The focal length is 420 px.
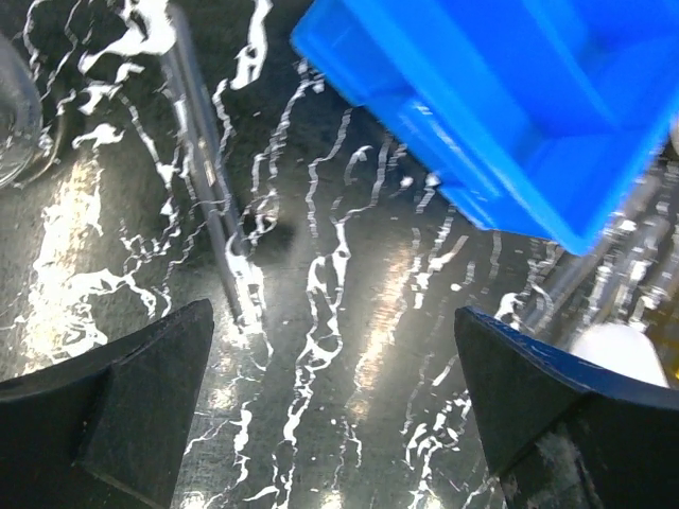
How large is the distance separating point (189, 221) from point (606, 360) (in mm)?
339

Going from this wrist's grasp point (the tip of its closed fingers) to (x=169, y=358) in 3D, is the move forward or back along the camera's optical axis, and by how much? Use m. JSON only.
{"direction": "back", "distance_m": 0.041}

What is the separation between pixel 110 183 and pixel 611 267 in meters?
0.40

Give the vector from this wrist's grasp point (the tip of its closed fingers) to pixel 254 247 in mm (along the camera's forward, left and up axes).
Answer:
(101, 51, 26)

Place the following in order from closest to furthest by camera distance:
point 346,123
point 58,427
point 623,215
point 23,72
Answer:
point 58,427
point 23,72
point 346,123
point 623,215

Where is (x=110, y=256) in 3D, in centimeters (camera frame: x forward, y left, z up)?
(22.2, 12.5, 0.1)

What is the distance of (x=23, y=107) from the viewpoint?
163mm

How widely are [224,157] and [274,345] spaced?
120 mm

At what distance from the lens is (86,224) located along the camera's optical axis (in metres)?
0.21

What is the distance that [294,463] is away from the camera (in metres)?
0.29

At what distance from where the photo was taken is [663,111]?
24.1cm

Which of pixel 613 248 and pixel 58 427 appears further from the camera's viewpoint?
pixel 613 248

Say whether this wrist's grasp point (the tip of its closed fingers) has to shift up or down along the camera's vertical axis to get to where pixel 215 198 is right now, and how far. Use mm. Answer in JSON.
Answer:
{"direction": "up", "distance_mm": 53}

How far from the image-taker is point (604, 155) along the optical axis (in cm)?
25.6

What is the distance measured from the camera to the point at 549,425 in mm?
84

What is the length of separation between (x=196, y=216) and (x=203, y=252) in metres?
0.02

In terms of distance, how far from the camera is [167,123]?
0.722ft

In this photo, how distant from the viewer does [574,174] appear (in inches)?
10.49

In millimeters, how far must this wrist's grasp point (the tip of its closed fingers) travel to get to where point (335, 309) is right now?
130

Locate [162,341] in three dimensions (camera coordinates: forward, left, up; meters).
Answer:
(0.104, 0.045, -0.021)

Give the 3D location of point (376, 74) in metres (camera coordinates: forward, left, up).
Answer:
(0.212, -0.018, 0.095)

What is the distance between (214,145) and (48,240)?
0.10m

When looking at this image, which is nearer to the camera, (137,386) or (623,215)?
(137,386)

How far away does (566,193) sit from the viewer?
263 millimetres

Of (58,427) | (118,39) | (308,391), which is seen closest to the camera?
(58,427)

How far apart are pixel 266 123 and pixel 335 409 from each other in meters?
0.20
